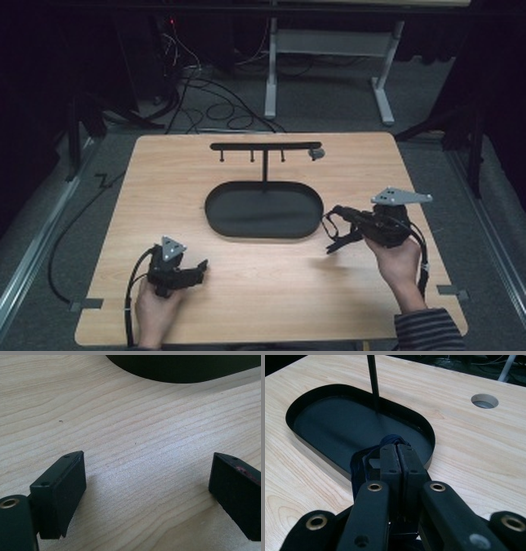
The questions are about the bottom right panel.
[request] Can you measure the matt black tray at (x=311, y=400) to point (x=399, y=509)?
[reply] ~37.1 centimeters
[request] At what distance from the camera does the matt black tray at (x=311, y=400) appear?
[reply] ~37.4 centimeters
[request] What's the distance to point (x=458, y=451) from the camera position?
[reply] ~28.5 centimeters
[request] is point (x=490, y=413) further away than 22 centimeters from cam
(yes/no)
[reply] yes
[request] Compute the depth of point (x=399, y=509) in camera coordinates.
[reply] ~8.7 centimeters
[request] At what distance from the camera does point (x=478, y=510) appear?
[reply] ~22.7 centimeters
